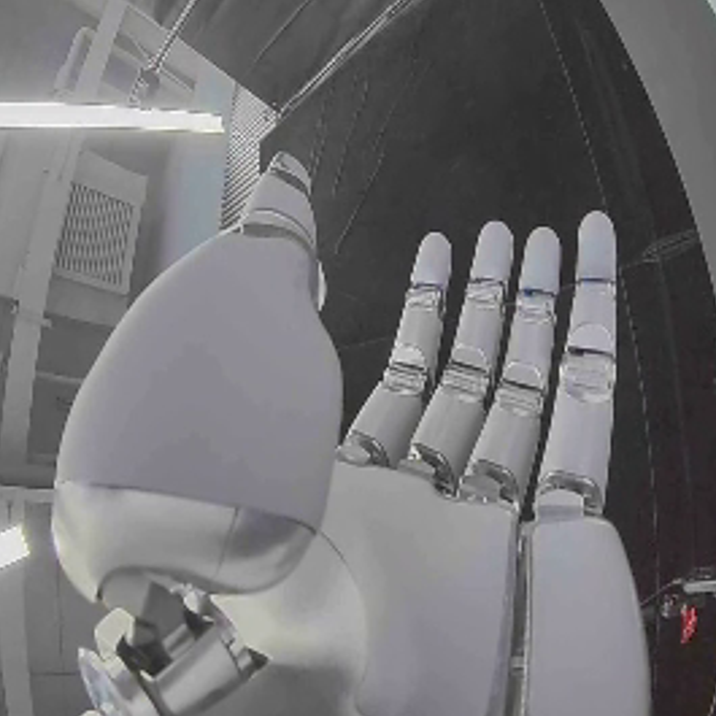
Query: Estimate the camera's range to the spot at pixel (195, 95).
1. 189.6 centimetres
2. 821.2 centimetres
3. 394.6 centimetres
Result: 1
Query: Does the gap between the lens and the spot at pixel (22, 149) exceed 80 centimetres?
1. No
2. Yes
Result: 2
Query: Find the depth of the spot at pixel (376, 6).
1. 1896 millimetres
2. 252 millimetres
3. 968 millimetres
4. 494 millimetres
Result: 3
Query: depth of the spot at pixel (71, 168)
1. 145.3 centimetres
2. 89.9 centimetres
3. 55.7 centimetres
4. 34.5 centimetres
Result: 1
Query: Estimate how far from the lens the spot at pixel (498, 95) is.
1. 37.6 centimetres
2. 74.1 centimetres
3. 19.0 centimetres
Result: 2
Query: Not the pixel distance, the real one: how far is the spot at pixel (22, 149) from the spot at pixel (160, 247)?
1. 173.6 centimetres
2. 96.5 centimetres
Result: 2
